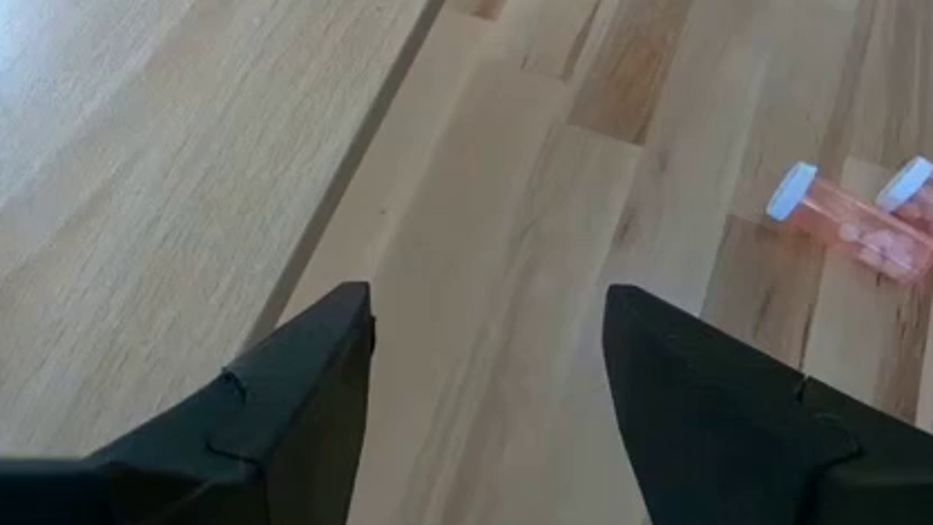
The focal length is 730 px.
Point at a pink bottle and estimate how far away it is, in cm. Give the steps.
Location: (811, 202)
Opposite edges: (780, 185), (931, 263)
Size in the image = √((931 − 780)² + (263 − 185)²) = 170 px
True size ≈ 7.2 cm
Depth = focal length × true size / size in the image = 730 × 7.2 / 170 = 30.9 cm
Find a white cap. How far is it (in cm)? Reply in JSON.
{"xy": [918, 168], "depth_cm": 29.8}
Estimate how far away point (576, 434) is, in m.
0.28
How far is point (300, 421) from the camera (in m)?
0.07
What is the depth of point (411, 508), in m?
0.27
